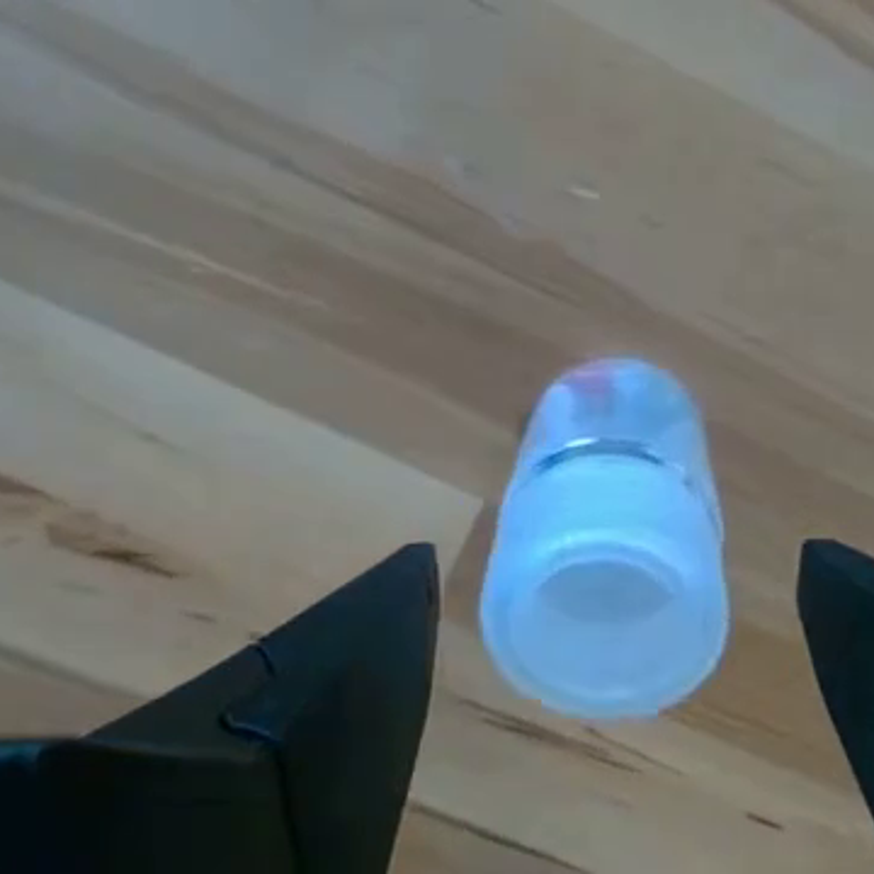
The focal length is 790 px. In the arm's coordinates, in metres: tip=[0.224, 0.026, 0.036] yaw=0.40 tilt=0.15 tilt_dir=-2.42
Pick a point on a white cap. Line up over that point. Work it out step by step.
White cap: pixel (603, 586)
Spot straight below the gripper: (632, 574)
Gap right in the picture ≈ -0.003 m
Gap up in the picture ≈ 0.004 m
Picture right, in the arm's axes = (cos(yaw), sin(yaw)) = (cos(0.40), sin(0.40)) = (0.921, 0.389)
Picture up, in the arm's axes = (-sin(yaw), cos(yaw)) = (-0.389, 0.921)
Move = gap right × picture right + gap up × picture up = -0.003 × (0.921, 0.389) + 0.004 × (-0.389, 0.921) = (-0.004, 0.003) m
New position = tip + move = (0.224, 0.026) + (-0.004, 0.003) = (0.220, 0.029) m
Length of the move = √((-0.004)² + 0.003²) = 0.005 m
Lined up already (within 0.02 m)? 0.005 < 0.02, so yes
